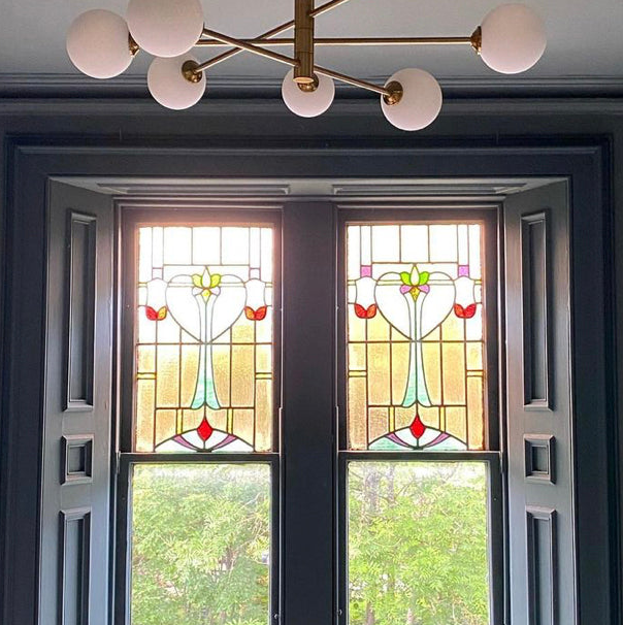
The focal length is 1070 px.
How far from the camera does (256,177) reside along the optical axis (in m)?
3.78

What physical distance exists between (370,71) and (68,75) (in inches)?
41.4

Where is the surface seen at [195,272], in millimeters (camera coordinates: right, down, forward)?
(-459, -158, 4228)

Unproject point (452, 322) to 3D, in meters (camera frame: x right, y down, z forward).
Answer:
(0.56, 0.04, 4.22)

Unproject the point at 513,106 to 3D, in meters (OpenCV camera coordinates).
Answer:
(0.72, -0.73, 3.75)

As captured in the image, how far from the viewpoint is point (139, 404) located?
4.22 m

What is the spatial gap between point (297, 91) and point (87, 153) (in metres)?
1.79

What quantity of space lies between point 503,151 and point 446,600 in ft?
5.69

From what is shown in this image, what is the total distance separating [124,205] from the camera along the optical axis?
4195 millimetres

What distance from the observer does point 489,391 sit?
422 cm

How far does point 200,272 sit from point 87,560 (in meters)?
1.16

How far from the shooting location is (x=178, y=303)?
422cm

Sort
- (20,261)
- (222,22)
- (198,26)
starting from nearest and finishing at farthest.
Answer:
(198,26)
(222,22)
(20,261)

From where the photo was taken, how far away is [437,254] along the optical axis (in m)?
4.24

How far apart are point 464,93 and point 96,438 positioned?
1.86m

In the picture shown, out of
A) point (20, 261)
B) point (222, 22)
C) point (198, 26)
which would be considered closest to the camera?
point (198, 26)

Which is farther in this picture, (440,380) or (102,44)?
(440,380)

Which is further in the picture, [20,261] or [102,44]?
[20,261]

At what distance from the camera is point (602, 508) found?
367 cm

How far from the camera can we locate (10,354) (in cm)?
369

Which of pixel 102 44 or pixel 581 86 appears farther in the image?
pixel 581 86

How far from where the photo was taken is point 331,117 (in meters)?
3.78

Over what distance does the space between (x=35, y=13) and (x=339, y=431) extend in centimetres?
196
